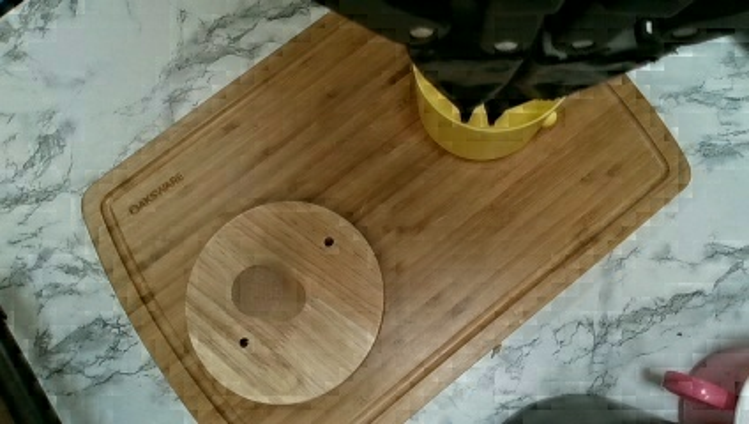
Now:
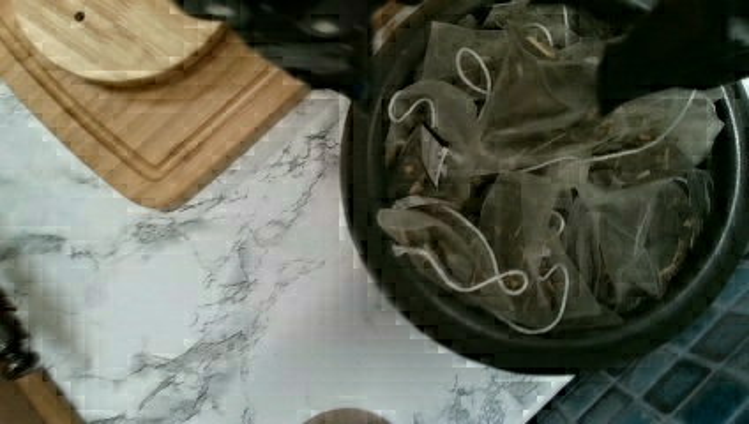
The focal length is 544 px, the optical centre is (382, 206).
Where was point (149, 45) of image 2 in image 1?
[301, 374]
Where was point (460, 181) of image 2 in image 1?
out of view
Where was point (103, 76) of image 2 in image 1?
[261, 400]
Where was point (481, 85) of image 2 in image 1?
out of view
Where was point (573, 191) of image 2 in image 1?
out of view
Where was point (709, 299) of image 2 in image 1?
out of view
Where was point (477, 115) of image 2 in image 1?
out of view
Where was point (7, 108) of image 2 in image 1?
[159, 392]
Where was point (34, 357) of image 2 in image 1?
out of view
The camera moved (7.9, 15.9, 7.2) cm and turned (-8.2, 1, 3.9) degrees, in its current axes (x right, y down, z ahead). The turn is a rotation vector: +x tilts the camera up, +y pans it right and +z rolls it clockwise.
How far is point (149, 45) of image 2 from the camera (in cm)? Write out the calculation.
In image 1: (301, 374)
Lens distortion: small
Corrected for the turn = (301, 374) rotated by (8.2, -1, -3.9) degrees = (303, 297)
Parallax in y = 297 - 45 = 252 px
Pixels from centre = 297 - 206 = 91 px
Depth = (focal length * move down - pixels from centre * move ahead) / parallax = (544 * 15.9 - 91 * 7.2) / 252 = (8649.6 - 655.2) / 252 = 7994.4 / 252 = 31.7 cm
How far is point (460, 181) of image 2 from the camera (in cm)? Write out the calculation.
In image 1: out of view, so can't triangulate
Estimated depth ≈ 20.0 cm
